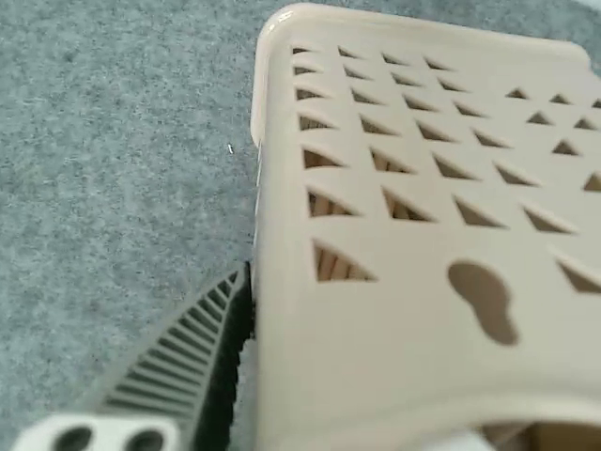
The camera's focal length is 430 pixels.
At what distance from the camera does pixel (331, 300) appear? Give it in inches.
~3.2 in
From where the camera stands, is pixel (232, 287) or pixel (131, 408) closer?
pixel (131, 408)
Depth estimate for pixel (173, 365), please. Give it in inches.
~3.5 in
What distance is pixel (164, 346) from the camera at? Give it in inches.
~3.7 in
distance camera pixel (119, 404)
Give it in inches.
~3.1 in
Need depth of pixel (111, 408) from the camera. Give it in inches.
~3.1 in
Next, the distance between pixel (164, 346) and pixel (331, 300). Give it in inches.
~1.5 in
